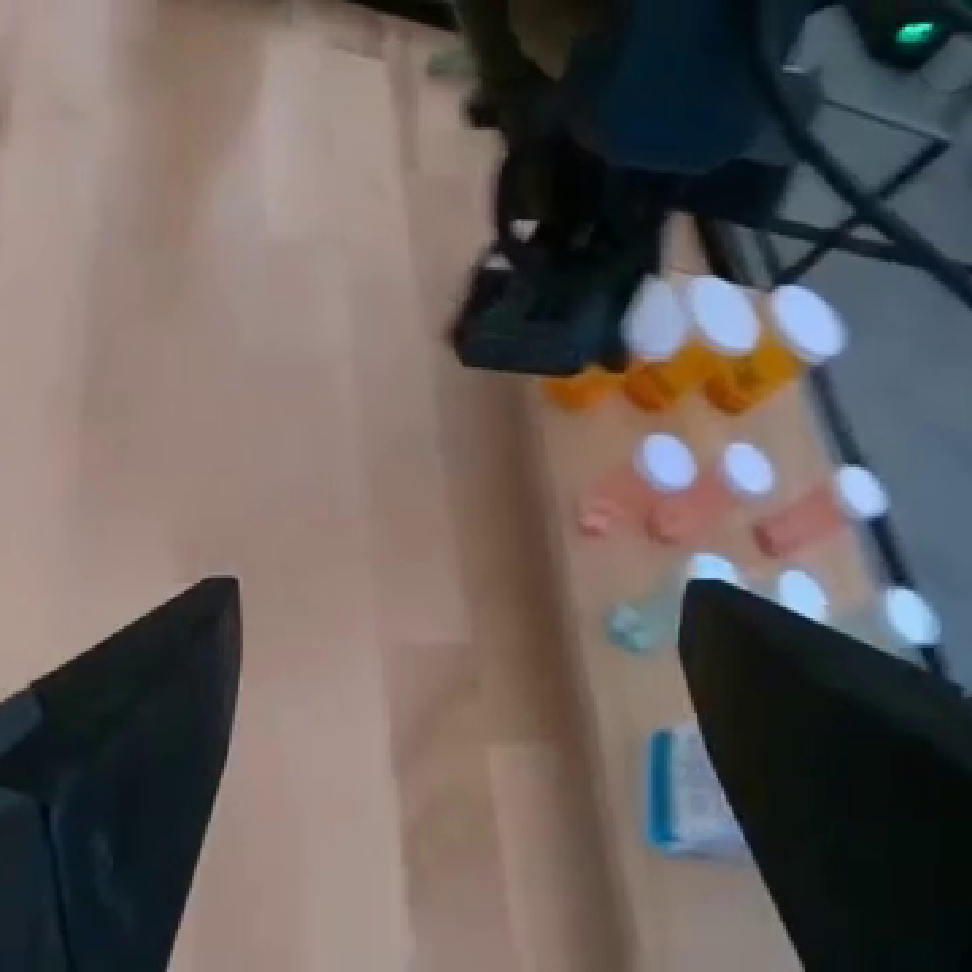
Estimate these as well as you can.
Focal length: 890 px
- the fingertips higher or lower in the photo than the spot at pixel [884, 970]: higher
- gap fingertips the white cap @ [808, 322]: 42.5 centimeters
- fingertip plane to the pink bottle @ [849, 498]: 29.3 centimeters
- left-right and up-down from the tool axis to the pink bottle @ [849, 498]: 21.7 centimeters right, then 9.6 centimeters down
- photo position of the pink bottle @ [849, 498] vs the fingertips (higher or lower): higher
